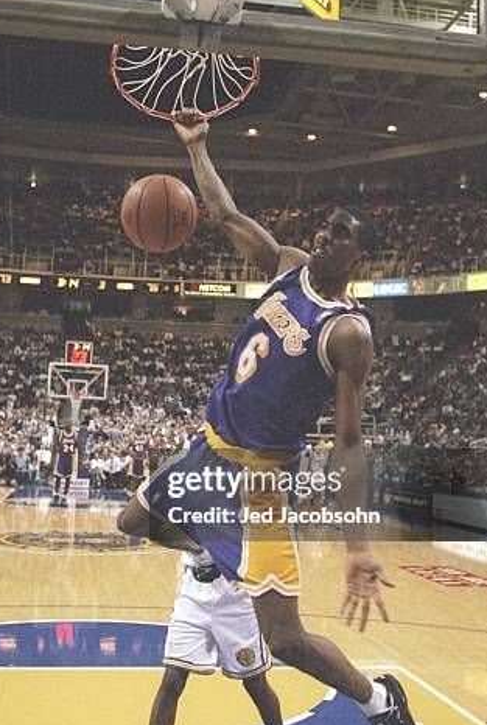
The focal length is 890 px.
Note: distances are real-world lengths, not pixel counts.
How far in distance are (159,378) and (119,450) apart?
86 centimetres

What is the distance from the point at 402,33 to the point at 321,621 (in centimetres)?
351

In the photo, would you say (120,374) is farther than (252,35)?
Yes

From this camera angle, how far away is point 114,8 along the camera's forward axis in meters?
2.81

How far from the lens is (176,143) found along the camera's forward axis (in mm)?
4431

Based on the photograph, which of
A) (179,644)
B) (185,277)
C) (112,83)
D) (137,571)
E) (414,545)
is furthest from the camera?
(414,545)

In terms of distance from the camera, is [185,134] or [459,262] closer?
[185,134]

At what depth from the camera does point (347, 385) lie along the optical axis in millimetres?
2594

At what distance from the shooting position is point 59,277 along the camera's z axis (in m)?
5.98

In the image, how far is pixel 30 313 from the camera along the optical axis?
598 centimetres

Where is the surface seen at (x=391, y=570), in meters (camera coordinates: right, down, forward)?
(1.22, 1.71, 7.44)

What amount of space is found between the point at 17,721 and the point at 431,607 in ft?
10.7

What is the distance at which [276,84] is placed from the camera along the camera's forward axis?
375cm

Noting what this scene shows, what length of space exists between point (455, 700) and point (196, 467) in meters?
1.81

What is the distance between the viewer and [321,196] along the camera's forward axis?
15.9 ft

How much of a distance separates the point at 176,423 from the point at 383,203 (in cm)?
268

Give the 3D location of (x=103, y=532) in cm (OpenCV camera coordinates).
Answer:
(-142, 172, 902)

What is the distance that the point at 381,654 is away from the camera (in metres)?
4.68

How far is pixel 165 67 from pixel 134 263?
2003 mm

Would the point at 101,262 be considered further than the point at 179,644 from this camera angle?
Yes

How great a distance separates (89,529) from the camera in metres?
9.20

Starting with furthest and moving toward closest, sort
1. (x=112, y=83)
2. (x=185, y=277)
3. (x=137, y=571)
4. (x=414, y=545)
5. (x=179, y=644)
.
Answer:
(x=414, y=545)
(x=137, y=571)
(x=185, y=277)
(x=112, y=83)
(x=179, y=644)

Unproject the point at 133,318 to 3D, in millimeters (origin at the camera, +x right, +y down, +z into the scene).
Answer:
(-714, -287, 5727)
